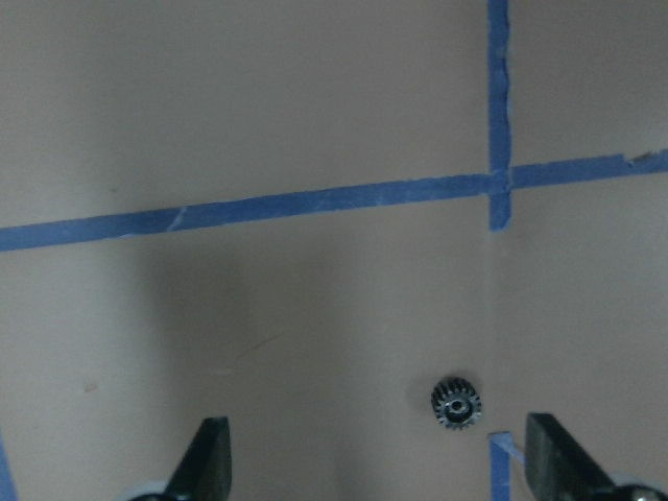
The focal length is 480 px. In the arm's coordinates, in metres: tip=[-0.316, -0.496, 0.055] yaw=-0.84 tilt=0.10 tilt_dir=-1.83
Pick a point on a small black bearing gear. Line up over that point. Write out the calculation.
Small black bearing gear: at (455, 401)
Where the gripper would land: (357, 349)
Gap right in the picture: about 0.046 m
Gap up in the picture: about -0.027 m
Picture right, in the arm's axes = (cos(yaw), sin(yaw)) = (cos(-0.84), sin(-0.84)) = (0.667, -0.745)
Picture up, in the arm's axes = (-sin(yaw), cos(yaw)) = (0.745, 0.667)
Move = gap right * picture right + gap up * picture up = 0.046 * (0.667, -0.745) + (-0.027) * (0.745, 0.667) = (0.011, -0.052) m
Target = tip + move = (-0.316, -0.496) + (0.011, -0.052) = (-0.305, -0.548) m
Length of the move = sqrt(0.011^2 + (-0.052)^2) = 0.053 m
Lined up before moving (within 0.02 m)? 0.053 >= 0.02, so no
